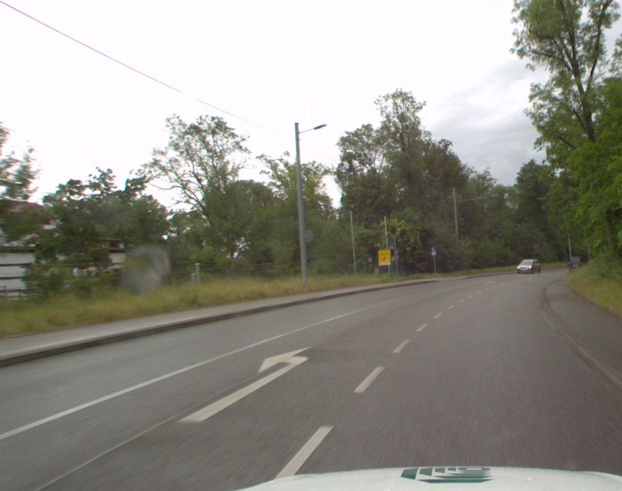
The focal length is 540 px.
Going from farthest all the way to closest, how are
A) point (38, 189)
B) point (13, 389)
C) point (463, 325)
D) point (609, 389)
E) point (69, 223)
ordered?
point (69, 223) > point (38, 189) > point (463, 325) > point (13, 389) > point (609, 389)

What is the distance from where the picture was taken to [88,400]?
6.83 metres

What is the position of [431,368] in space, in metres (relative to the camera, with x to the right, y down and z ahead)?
(1.77, 1.74, 7.57)

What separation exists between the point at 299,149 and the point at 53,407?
83.9 feet

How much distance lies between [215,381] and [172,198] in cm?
6740

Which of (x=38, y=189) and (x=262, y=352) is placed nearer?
(x=262, y=352)

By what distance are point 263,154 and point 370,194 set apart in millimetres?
20493

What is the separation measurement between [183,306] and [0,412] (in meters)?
14.1

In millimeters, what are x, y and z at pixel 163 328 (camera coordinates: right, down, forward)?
(-3195, 1912, 13686)

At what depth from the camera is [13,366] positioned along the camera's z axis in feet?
31.6

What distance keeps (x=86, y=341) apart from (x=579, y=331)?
9406mm

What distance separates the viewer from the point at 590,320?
1116 centimetres

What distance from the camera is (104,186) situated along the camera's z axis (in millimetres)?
45477

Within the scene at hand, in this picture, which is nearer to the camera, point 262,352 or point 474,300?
point 262,352

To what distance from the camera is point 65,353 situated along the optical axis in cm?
1068

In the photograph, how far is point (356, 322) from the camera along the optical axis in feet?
45.8

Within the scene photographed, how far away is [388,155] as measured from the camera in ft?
192

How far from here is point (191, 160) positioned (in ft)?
224

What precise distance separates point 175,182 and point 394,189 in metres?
25.8

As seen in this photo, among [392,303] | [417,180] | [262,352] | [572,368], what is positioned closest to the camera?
[572,368]

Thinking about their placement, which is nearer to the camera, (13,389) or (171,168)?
(13,389)

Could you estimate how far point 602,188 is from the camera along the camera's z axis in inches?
697

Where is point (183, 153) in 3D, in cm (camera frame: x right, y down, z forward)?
(-1372, -1052, 6900)
